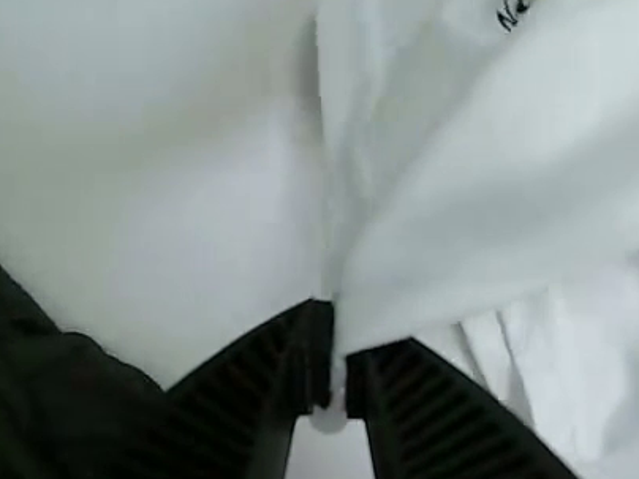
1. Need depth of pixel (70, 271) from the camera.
About 9.6 inches
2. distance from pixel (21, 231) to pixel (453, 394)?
About 7.2 inches
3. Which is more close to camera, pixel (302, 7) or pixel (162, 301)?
Pixel (302, 7)
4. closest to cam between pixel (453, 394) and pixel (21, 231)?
Pixel (453, 394)
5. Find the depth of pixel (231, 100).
About 8.5 inches
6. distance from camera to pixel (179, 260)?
About 9.3 inches
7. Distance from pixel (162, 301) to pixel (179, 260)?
About 0.7 inches
